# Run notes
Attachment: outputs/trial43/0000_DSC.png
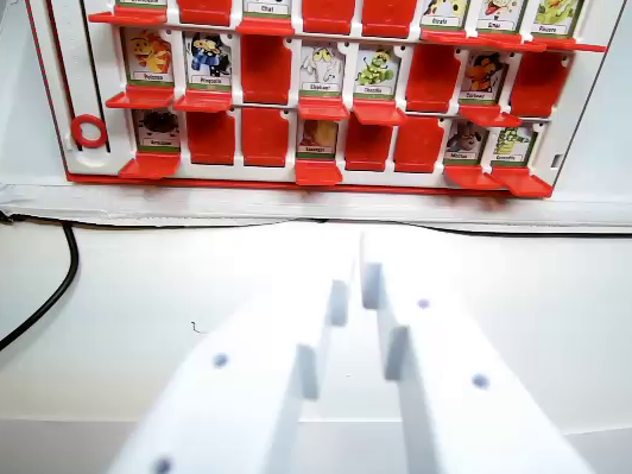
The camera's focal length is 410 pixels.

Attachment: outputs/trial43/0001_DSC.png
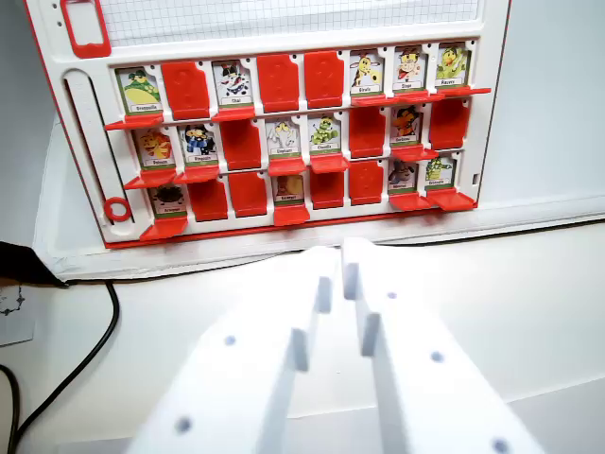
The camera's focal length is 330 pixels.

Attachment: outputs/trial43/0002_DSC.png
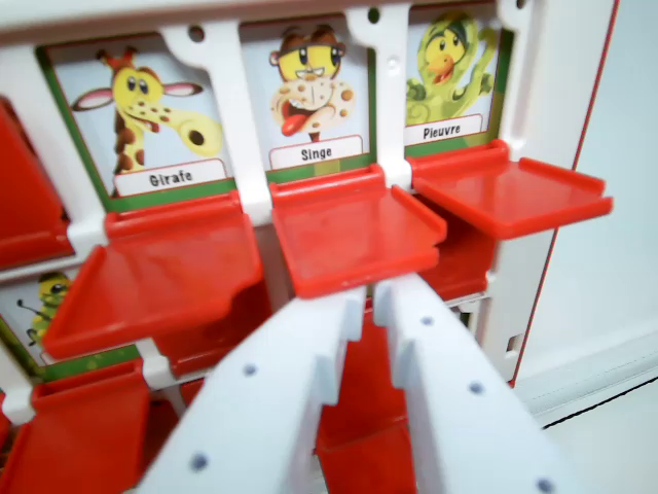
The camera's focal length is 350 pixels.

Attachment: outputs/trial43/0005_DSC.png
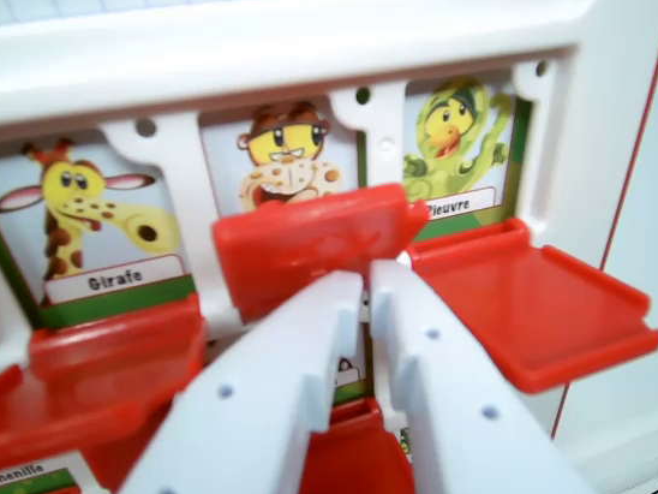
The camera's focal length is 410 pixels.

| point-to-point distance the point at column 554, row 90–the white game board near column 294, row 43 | 4.5 cm |
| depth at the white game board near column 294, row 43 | 5.3 cm |
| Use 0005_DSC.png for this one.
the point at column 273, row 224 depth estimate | 6.2 cm |
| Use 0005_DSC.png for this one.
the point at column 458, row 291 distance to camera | 6.9 cm |
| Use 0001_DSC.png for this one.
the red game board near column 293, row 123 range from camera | 24.7 cm |
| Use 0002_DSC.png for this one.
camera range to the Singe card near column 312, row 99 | 7.4 cm |
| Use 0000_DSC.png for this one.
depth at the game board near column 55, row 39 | 20.6 cm |
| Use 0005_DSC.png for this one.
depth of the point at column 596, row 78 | 6.8 cm |
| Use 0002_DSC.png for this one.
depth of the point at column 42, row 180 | 6.1 cm |
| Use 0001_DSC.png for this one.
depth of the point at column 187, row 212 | 26.2 cm |
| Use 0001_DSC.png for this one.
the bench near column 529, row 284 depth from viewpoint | 26.6 cm |
